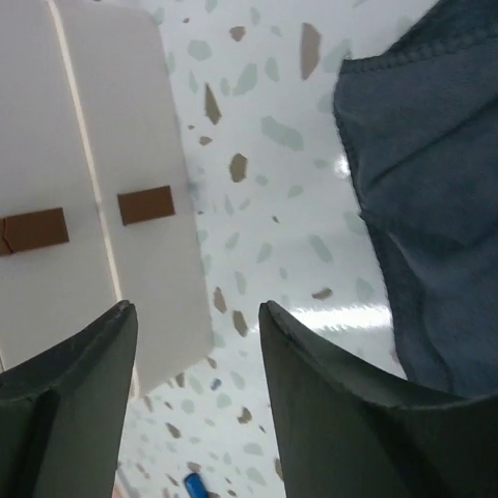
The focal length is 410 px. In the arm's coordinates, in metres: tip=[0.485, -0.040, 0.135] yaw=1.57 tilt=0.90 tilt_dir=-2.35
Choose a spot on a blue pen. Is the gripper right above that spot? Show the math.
Blue pen: at (191, 481)
Going straight down, the gripper lands at: (336, 242)
Gap right in the picture ~ -0.120 m
Gap up in the picture ~ -0.260 m
Picture right, in the arm's axes = (cos(yaw), sin(yaw)) = (cos(1.57), sin(1.57)) = (0.001, 1.000)
Picture up, in the arm's axes = (-sin(yaw), cos(yaw)) = (-1.000, 0.001)
Move = gap right * picture right + gap up * picture up = -0.120 * (0.001, 1.000) + (-0.260) * (-1.000, 0.001) = (0.260, -0.120) m
Goal = tip + move = (0.485, -0.040) + (0.260, -0.120) = (0.745, -0.160) m
Length of the move = sqrt(0.260**2 + (-0.120)**2) = 0.286 m
Lined up (within 0.02 m)? 0.286 >= 0.02, so no
